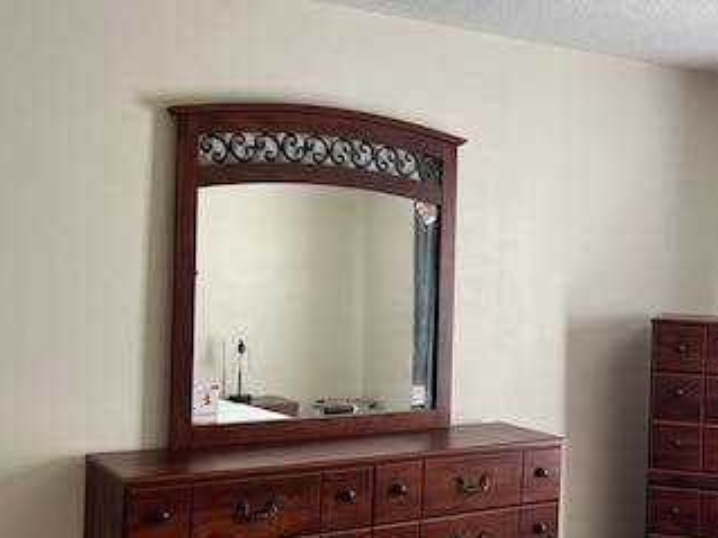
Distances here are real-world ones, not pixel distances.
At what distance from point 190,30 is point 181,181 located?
1.61 feet

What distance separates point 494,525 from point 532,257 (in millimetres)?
1150

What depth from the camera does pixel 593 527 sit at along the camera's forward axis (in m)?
4.36

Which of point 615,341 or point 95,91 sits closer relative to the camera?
point 95,91

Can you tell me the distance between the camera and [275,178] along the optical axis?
3604mm

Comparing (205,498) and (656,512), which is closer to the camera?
(205,498)

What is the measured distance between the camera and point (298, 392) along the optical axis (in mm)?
3640

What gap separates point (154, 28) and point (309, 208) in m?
0.77

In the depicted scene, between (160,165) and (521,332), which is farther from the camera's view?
(521,332)

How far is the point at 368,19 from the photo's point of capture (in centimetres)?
379

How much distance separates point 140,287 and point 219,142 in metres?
0.53

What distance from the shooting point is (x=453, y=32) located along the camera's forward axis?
3.97m

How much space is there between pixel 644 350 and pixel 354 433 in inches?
59.3

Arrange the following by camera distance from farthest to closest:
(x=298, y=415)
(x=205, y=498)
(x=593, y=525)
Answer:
1. (x=593, y=525)
2. (x=298, y=415)
3. (x=205, y=498)

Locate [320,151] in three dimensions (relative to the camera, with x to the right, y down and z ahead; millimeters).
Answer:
(-127, -407, 3684)

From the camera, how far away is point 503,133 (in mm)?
4108

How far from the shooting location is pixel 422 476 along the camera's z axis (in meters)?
3.43

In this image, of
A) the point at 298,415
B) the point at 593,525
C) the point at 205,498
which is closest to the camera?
the point at 205,498

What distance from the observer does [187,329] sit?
3460 mm

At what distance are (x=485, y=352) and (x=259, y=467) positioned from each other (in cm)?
124

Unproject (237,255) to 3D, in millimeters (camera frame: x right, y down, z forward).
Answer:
(-397, -44, 3555)

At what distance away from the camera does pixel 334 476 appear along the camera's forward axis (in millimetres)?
3271

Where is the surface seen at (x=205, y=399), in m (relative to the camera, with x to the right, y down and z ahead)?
(-0.49, 0.43, 3.50)
